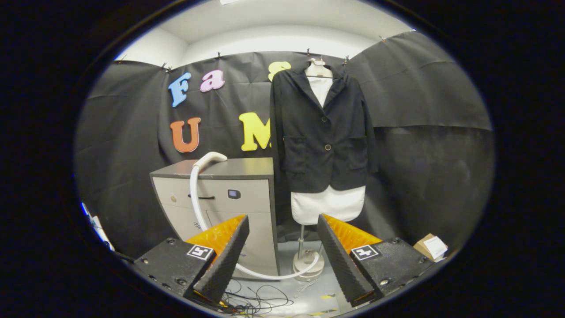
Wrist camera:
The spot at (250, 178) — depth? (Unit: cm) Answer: 43.1
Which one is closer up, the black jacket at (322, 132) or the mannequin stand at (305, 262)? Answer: black jacket
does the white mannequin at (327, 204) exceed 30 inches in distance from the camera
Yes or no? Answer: no
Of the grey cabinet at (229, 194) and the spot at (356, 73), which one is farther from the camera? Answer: spot at (356, 73)
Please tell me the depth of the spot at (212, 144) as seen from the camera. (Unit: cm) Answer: 93.3
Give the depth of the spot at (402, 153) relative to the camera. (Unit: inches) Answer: 23.4
